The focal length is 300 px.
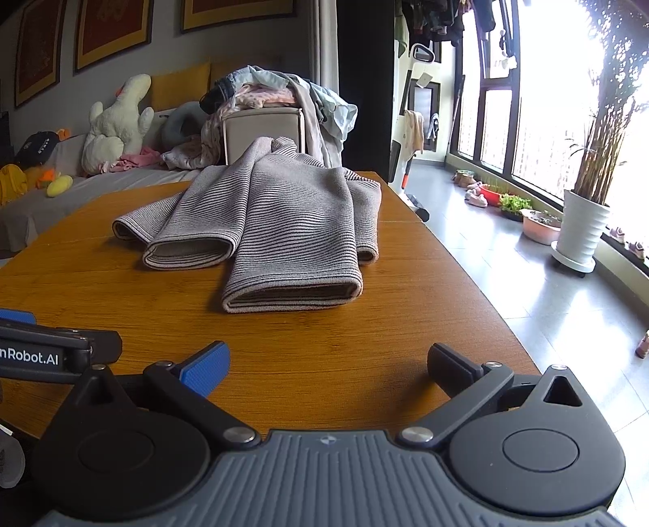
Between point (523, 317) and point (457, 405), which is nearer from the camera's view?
point (457, 405)

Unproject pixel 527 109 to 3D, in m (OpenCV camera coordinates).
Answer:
(1.794, -1.493, 1.963)

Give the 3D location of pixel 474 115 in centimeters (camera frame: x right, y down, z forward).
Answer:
(177.2, -192.9, 295.6)

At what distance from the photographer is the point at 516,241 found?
162.8 cm

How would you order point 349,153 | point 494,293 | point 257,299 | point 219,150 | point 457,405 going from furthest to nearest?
point 349,153 > point 494,293 > point 219,150 > point 257,299 > point 457,405

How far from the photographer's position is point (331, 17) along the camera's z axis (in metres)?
0.935

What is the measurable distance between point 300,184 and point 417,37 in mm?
3149

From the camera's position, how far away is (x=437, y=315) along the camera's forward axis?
0.188 m

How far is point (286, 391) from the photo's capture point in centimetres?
13.7

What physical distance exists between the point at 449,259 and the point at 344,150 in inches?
46.41

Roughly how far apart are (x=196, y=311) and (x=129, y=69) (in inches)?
82.03

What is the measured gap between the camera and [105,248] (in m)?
0.278

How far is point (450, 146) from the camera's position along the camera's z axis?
3638mm

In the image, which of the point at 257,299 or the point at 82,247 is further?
the point at 82,247

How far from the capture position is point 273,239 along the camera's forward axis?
9.60 inches

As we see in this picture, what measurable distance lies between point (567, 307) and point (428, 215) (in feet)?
3.308

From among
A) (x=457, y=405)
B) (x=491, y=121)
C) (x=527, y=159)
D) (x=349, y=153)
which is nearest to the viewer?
(x=457, y=405)

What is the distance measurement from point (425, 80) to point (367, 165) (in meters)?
0.760

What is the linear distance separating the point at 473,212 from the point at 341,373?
2272 mm

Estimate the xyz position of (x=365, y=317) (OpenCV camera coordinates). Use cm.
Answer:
(2.4, 2.6, 18.6)

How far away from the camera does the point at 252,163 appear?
346mm

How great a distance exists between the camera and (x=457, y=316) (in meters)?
0.186

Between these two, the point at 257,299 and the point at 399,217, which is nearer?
the point at 257,299
